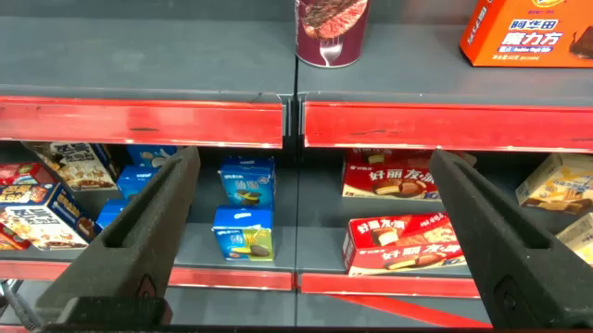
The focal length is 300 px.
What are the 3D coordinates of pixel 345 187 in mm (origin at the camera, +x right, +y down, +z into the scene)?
(109, 45, 652)

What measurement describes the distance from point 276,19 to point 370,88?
155mm

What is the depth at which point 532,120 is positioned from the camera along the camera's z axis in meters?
0.260

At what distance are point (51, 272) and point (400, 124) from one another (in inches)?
28.14

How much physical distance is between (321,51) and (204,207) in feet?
1.553

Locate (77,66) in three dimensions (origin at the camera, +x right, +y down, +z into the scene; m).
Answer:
(-0.211, -0.098, 0.294)

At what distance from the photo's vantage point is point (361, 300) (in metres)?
0.646

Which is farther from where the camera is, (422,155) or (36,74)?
(422,155)

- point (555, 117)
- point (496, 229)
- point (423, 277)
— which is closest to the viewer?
point (496, 229)

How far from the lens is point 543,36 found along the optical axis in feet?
0.859

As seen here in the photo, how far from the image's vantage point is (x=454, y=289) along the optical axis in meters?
0.577

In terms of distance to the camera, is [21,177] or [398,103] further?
[21,177]

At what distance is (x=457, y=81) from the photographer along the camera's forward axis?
0.898 ft

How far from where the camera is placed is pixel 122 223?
82 millimetres

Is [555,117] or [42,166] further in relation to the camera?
[42,166]

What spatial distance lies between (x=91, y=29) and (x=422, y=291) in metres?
0.669

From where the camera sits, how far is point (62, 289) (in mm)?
65

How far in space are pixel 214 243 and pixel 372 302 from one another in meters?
0.354

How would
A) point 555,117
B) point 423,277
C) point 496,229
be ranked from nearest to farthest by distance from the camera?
point 496,229, point 555,117, point 423,277

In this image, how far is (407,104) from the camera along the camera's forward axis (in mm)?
261

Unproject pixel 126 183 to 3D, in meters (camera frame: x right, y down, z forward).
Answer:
(-0.307, 0.031, 0.554)

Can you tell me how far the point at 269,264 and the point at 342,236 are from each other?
0.156 meters

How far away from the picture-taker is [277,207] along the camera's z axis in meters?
0.658
